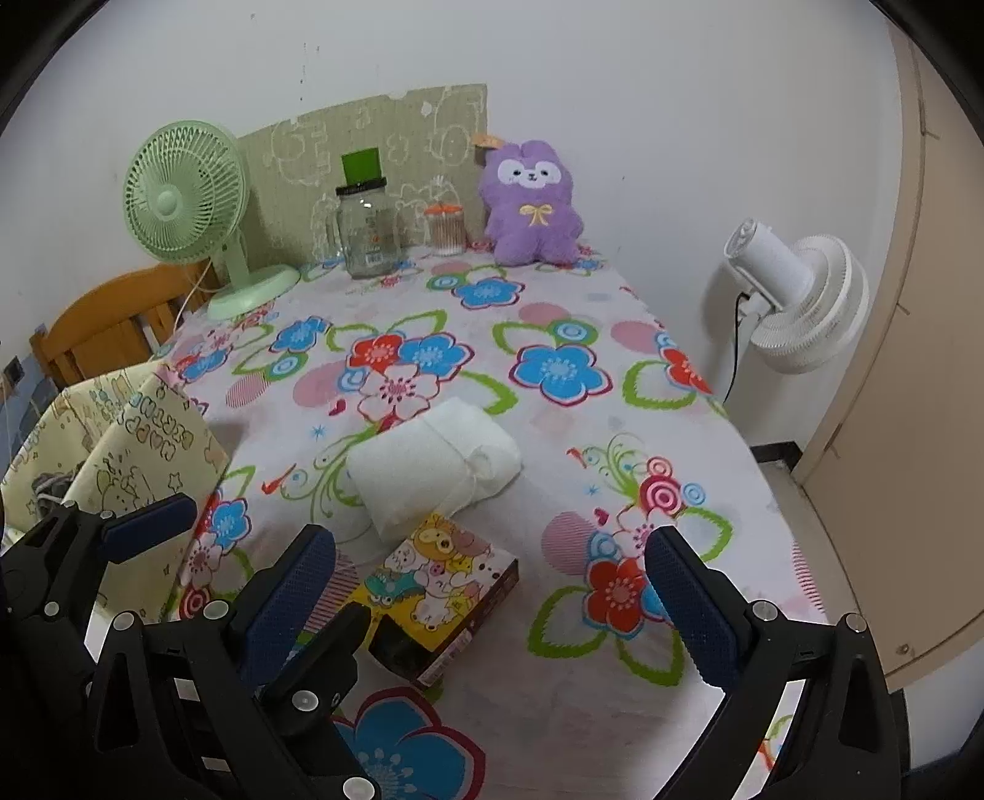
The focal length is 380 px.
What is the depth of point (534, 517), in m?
0.200
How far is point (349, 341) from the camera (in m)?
0.357
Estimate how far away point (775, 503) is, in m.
0.188
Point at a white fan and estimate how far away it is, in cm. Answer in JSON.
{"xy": [799, 295], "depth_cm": 44.5}
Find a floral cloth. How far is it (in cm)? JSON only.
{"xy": [553, 368], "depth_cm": 30.0}
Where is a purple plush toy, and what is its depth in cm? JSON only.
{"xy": [531, 204], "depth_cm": 44.6}
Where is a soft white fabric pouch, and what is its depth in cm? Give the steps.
Position in the image: (430, 464)
Endpoints: (360, 502), (505, 431)
Apparent size = sqrt((505 - 360)^2 + (502 - 431)^2) = 161 px
Real size: about 9.0 cm
Distance = focal length * real size / apparent size = 380 * 9.0 / 161 = 21.2 cm
